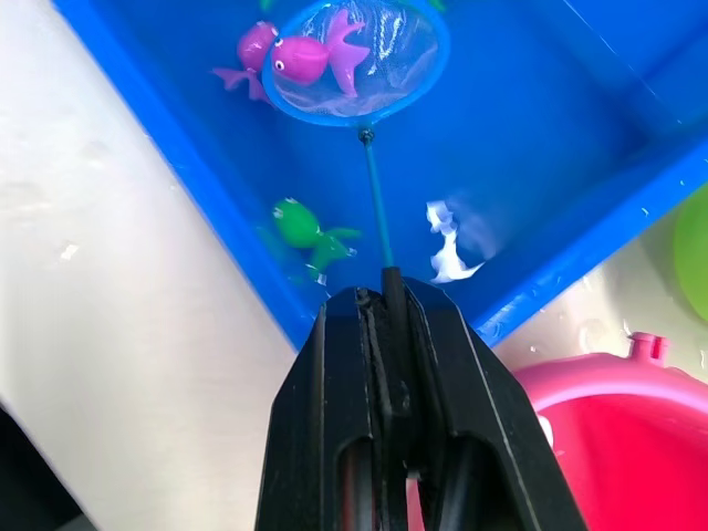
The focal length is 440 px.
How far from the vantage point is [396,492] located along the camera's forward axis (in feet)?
0.207

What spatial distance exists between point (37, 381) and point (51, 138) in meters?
0.129

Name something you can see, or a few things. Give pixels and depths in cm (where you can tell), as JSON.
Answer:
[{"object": "pink fish", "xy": [314, 61], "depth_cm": 17.1}, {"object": "blue-rimmed net", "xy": [360, 54]}]

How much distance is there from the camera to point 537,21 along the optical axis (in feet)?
0.677

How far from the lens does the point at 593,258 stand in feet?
0.436

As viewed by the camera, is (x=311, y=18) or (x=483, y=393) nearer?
(x=483, y=393)

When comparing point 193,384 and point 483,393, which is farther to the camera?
point 193,384

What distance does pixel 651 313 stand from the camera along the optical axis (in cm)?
20.8

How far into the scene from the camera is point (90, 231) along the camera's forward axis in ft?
0.752

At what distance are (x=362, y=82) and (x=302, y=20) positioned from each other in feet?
0.121

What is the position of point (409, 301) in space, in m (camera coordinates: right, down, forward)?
(0.010, 0.007, 0.080)

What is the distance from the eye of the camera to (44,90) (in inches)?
9.45

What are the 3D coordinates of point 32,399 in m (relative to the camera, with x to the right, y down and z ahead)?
(-0.162, 0.070, 0.218)

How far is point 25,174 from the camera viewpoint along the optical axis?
234 millimetres

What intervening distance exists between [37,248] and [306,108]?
6.78 inches

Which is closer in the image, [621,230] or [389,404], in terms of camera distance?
[389,404]

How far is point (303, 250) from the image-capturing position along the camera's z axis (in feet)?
0.640
